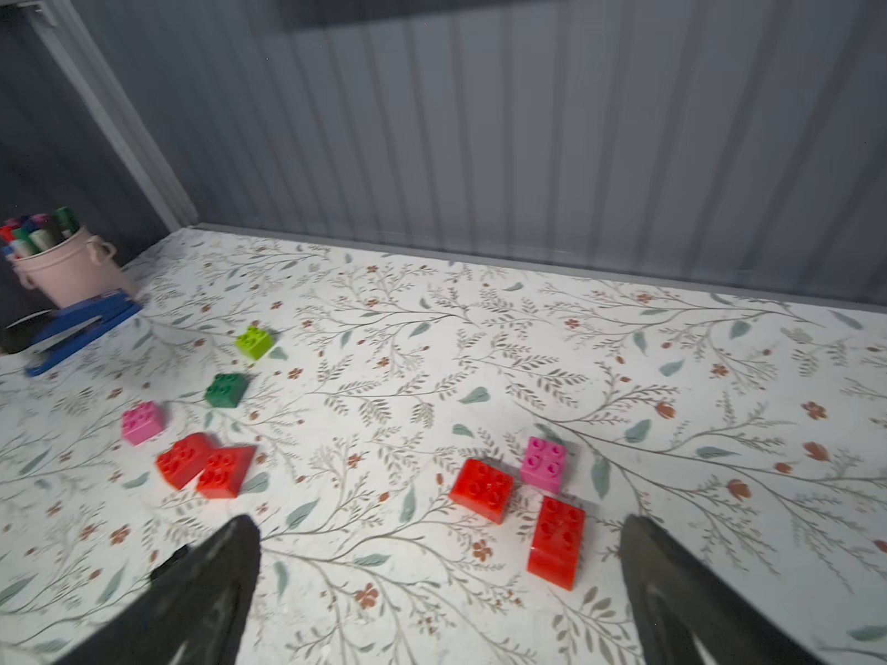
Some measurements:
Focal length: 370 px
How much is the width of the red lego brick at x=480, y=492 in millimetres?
44mm
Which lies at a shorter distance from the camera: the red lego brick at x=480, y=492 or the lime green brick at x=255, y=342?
the red lego brick
